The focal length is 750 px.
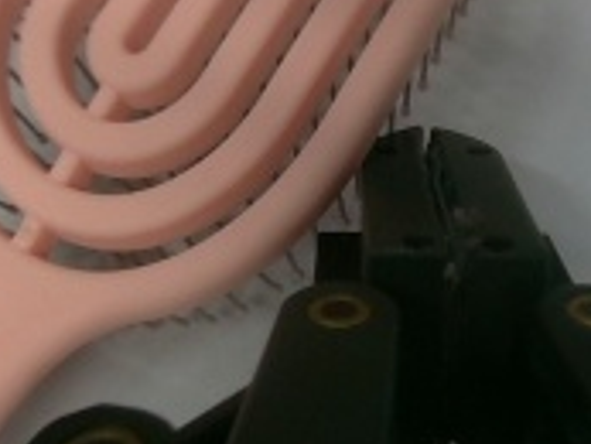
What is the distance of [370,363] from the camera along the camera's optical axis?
6.4 cm

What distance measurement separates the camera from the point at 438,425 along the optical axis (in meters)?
0.077

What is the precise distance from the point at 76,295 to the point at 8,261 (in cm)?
1.1

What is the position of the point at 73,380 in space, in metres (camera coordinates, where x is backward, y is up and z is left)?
(-0.119, -0.024, 0.034)

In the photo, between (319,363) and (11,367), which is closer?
(319,363)

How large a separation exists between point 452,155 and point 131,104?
43 millimetres

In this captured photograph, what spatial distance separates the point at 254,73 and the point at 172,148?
0.014 m

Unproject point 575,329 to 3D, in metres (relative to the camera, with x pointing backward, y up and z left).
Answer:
(-0.067, -0.010, -0.026)

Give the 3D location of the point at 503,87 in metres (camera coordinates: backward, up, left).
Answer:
(-0.124, 0.023, -0.036)

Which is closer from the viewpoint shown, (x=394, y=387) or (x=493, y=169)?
(x=394, y=387)

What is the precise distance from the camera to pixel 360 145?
0.259 ft

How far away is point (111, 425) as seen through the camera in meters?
0.063

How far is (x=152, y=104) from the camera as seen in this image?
0.099 metres

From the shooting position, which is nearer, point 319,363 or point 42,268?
point 319,363

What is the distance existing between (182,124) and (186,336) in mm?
38

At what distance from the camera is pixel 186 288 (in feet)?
0.302

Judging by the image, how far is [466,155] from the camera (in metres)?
0.089

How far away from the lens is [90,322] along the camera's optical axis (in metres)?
0.096

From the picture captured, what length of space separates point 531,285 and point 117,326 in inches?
2.02

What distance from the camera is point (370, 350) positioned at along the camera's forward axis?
0.217 feet
